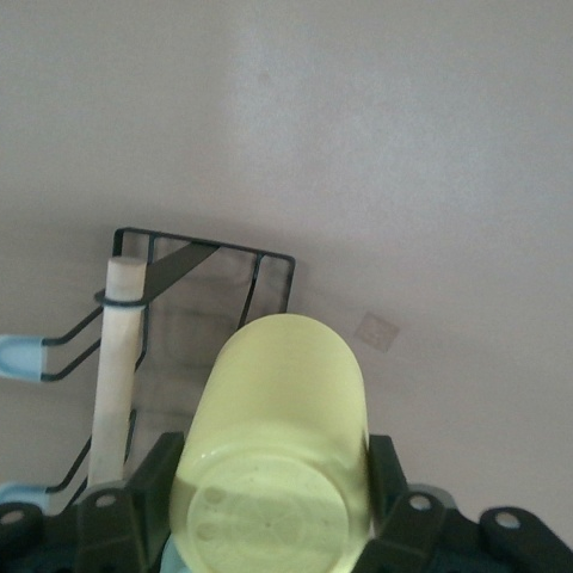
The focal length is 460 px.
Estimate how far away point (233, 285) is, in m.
0.350
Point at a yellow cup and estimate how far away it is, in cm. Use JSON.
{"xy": [271, 488], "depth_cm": 12.2}
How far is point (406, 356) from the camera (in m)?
0.363
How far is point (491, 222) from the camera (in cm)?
34.1
